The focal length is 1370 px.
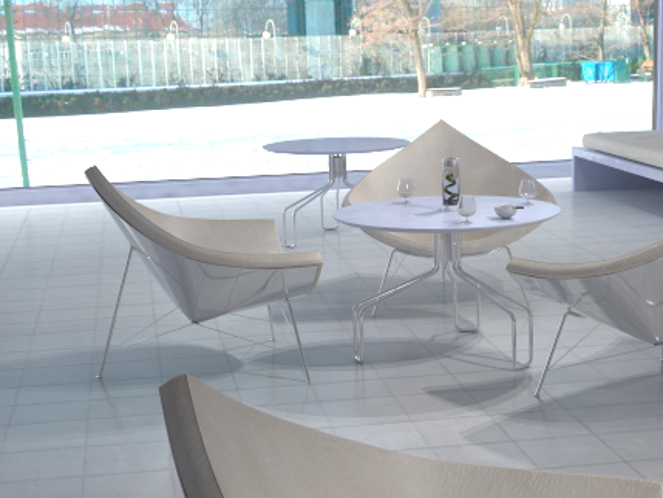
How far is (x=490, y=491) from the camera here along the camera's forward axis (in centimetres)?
230

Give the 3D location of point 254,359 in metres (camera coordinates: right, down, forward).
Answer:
(-0.29, 0.41, 5.09)

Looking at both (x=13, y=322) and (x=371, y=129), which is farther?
(x=371, y=129)

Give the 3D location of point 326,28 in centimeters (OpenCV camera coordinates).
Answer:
(-4, -181, 1138)

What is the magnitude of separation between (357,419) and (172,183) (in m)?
5.70

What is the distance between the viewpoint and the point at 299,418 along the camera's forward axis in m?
4.32

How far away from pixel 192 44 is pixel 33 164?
1.62m

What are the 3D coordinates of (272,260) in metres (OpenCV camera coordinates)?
(-0.19, 0.04, 4.53)

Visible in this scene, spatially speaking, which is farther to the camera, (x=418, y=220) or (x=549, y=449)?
(x=418, y=220)

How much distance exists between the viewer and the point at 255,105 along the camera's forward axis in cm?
1139

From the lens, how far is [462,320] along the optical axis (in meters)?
5.60

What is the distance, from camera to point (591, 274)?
4.08m

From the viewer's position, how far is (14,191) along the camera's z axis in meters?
9.62

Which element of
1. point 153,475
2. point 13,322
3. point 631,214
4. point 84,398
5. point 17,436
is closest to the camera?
point 153,475

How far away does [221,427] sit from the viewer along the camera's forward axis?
77.0 inches

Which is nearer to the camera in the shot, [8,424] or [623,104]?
[8,424]

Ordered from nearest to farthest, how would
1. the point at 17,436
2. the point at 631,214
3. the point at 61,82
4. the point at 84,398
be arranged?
the point at 17,436 < the point at 84,398 < the point at 631,214 < the point at 61,82

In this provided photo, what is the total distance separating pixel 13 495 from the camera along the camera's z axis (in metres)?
3.70

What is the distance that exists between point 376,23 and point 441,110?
91cm

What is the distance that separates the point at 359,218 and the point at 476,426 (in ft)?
3.31

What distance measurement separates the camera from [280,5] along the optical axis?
1129cm

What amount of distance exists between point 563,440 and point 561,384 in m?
0.62

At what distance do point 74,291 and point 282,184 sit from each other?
3550 millimetres
